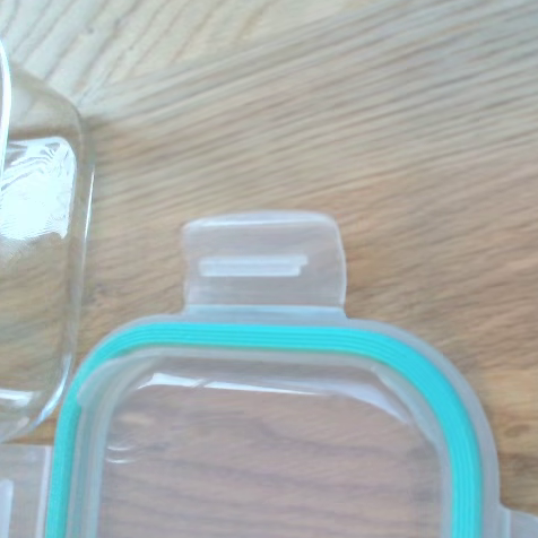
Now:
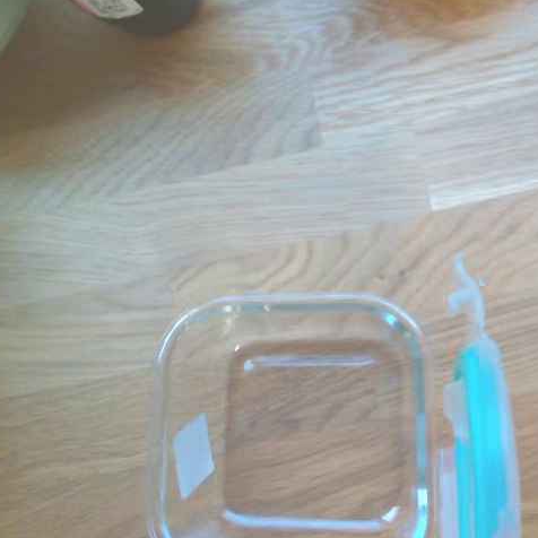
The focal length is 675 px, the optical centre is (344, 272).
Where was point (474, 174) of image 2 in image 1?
out of view
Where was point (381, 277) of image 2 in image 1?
[90, 31]
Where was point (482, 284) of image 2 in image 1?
[218, 31]
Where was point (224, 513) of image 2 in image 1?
out of view
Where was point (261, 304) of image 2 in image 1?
out of view
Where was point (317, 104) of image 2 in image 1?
out of view
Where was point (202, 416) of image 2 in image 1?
out of view
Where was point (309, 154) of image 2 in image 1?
out of view
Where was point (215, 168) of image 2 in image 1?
out of view
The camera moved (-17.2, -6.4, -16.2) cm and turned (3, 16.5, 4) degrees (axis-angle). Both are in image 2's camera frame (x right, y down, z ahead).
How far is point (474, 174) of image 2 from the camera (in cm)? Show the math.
Same point in image 1: out of view, so can't triangulate
Depth ≈ 36.2 cm
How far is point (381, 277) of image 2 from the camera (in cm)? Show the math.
Same point in image 1: (90, 31)
Lens distortion: small
Without the rotation = (90, 31) rotated by (-3, -16.5, -4) degrees = (-178, 60)
Disparity in x = -178 - 381 = -559 px
Pixels from centre = -178 - 344 = -522 px
Depth = (focal length × move right - pixels from centre × move ahead) / disparity = (675 × (-17.2) - (-522) × (-16.2)) / (-559) = (-11610 - 8456.4) / (-559) = -20066.4 / (-559) = 35.9 cm
